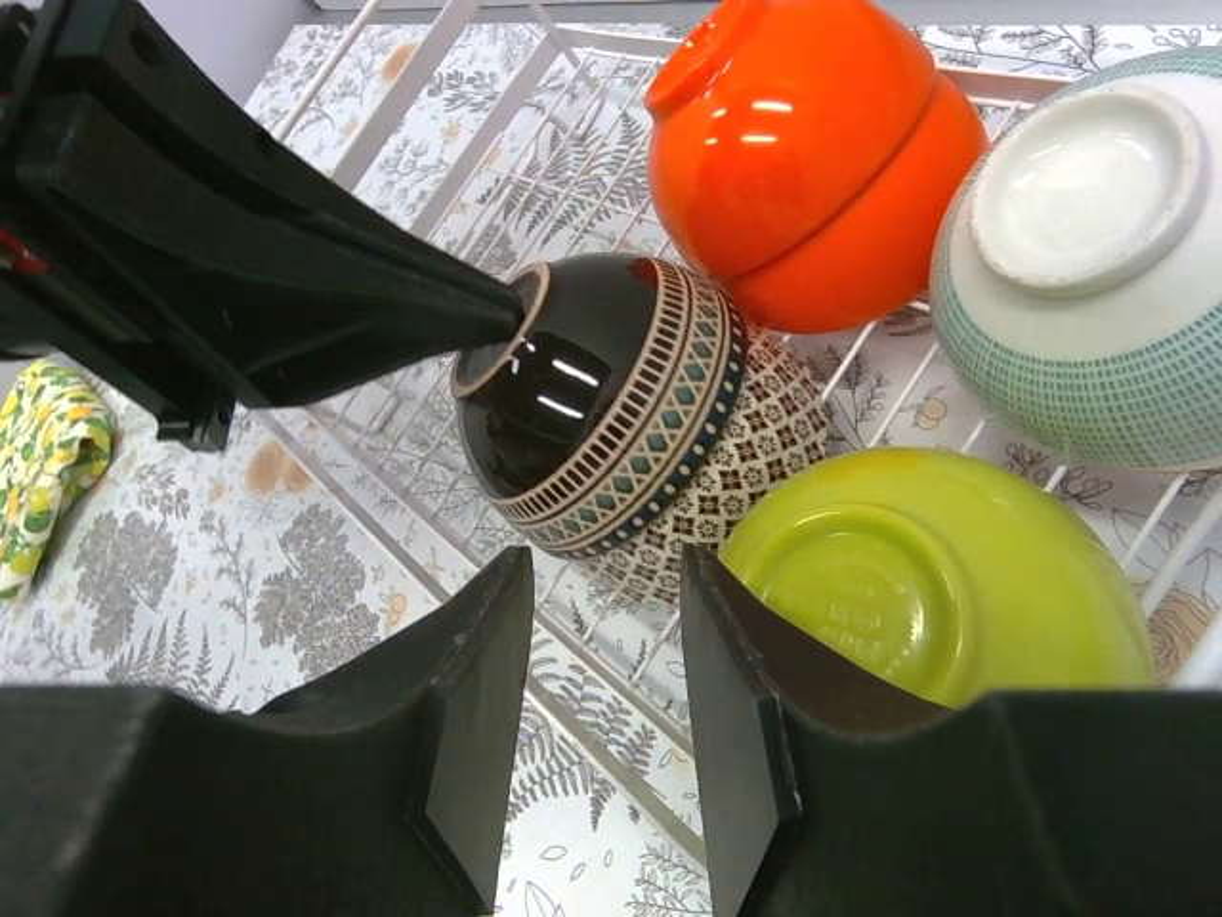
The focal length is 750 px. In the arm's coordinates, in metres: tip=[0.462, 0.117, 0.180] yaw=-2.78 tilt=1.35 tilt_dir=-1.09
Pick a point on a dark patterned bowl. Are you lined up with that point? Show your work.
Dark patterned bowl: pixel (631, 425)
Where the gripper would land, going straight down: (826, 684)
Error right in the picture ≈ -0.017 m
Error up in the picture ≈ 0.057 m
Picture right, in the arm's axes = (cos(yaw), sin(yaw)) = (cos(-2.78), sin(-2.78)) = (-0.935, -0.354)
Picture up, in the arm's axes = (-sin(yaw), cos(yaw)) = (0.354, -0.935)
Move = error right × picture right + error up × picture up = -0.017 × (-0.935, -0.354) + 0.057 × (0.354, -0.935) = (0.036, -0.047) m
Target = tip + move = (0.462, 0.117) + (0.036, -0.047) = (0.498, 0.070) m
Length of the move = √(0.036² + (-0.047)²) = 0.059 m
Lined up (within 0.02 m)? 0.059 ≥ 0.02, so no
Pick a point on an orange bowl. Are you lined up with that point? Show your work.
Orange bowl: pixel (863, 266)
Where the gripper would land, going straight down: (826, 684)
Error right in the picture ≈ 0.048 m
Error up in the picture ≈ 0.121 m
Picture right, in the arm's axes = (cos(yaw), sin(yaw)) = (cos(-2.78), sin(-2.78)) = (-0.935, -0.354)
Picture up, in the arm's axes = (-sin(yaw), cos(yaw)) = (0.354, -0.935)
Move = error right × picture right + error up × picture up = 0.048 × (-0.935, -0.354) + 0.121 × (0.354, -0.935) = (-0.002, -0.130) m
Target = tip + move = (0.462, 0.117) + (-0.002, -0.130) = (0.460, -0.013) m
Length of the move = √((-0.002)² + (-0.130)²) = 0.130 m
Lined up (within 0.02 m)? 0.130 ≥ 0.02, so no
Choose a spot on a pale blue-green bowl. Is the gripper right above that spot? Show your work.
Pale blue-green bowl: pixel (1093, 354)
Where the gripper would land, going straight down: (826, 684)
Error right in the picture ≈ 0.099 m
Error up in the picture ≈ 0.055 m
Picture right, in the arm's axes = (cos(yaw), sin(yaw)) = (cos(-2.78), sin(-2.78)) = (-0.935, -0.354)
Picture up, in the arm's axes = (-sin(yaw), cos(yaw)) = (0.354, -0.935)
Move = error right × picture right + error up × picture up = 0.099 × (-0.935, -0.354) + 0.055 × (0.354, -0.935) = (-0.073, -0.086) m
Target = tip + move = (0.462, 0.117) + (-0.073, -0.086) = (0.389, 0.031) m
Length of the move = √((-0.073)² + (-0.086)²) = 0.113 m
Lined up (within 0.02 m)? 0.113 ≥ 0.02, so no
